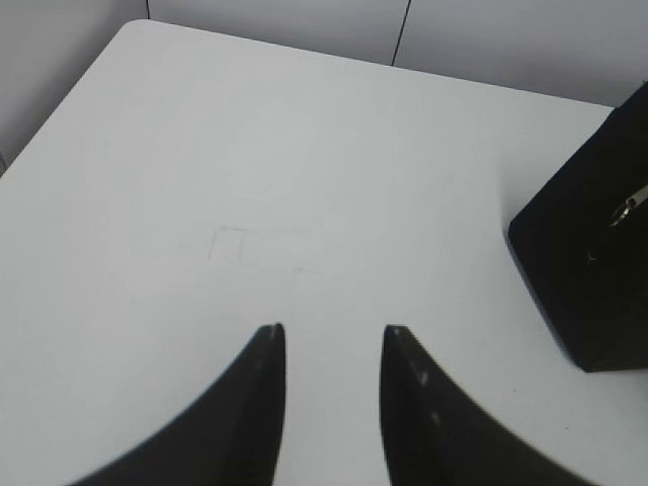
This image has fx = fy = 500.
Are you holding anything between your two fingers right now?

No, there is nothing between the fingers.

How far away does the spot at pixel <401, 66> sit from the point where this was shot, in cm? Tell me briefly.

Looks like 77.1 centimetres.

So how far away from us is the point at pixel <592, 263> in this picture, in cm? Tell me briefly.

38.0 centimetres, roughly.

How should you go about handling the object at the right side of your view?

Move in slowly and grip it gently, since only part of it is in view and its weight and firmness are unknown.

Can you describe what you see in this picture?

A mostly bare white surface with a black object partly in view at the right edge, and two dark, blurry gripper fingers reaching in from the bottom.

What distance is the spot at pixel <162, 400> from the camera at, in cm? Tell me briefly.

About 35.0 centimetres.

